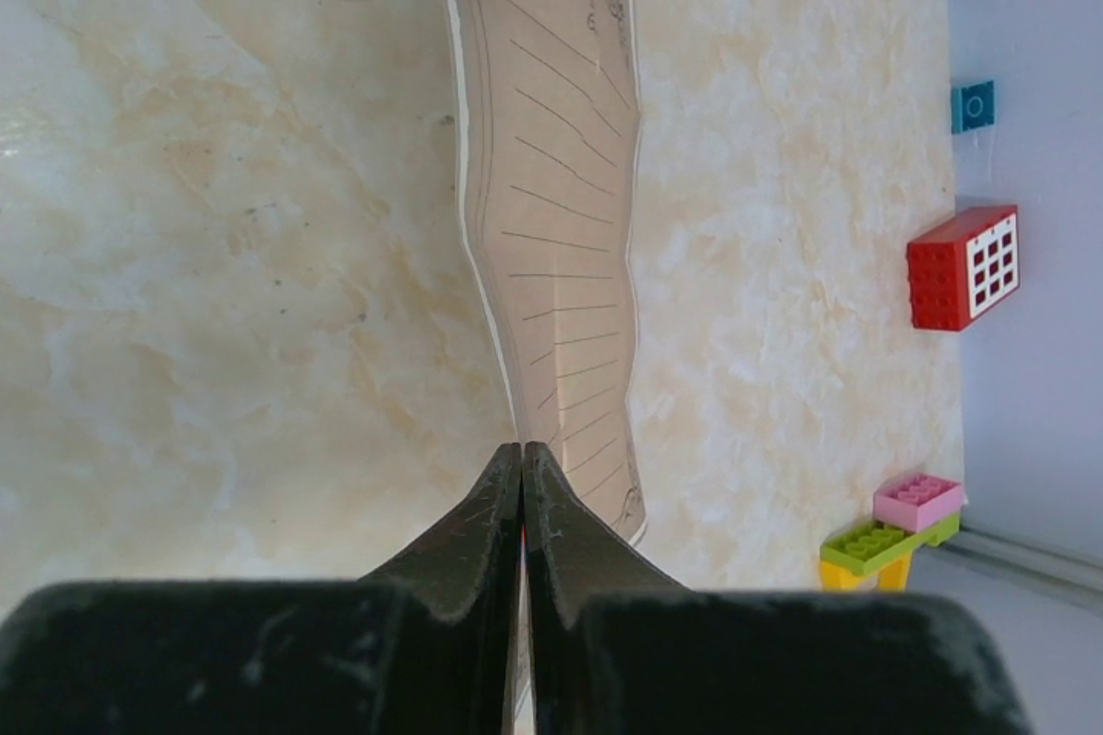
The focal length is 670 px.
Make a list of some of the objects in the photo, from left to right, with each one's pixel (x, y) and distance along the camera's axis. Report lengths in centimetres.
green toy block: [870, 545]; 44.5 cm
yellow toy block: [893, 576]; 48.2 cm
pink toy block: [913, 504]; 46.2 cm
red toy block: [962, 267]; 44.2 cm
blue toy block: [973, 106]; 46.8 cm

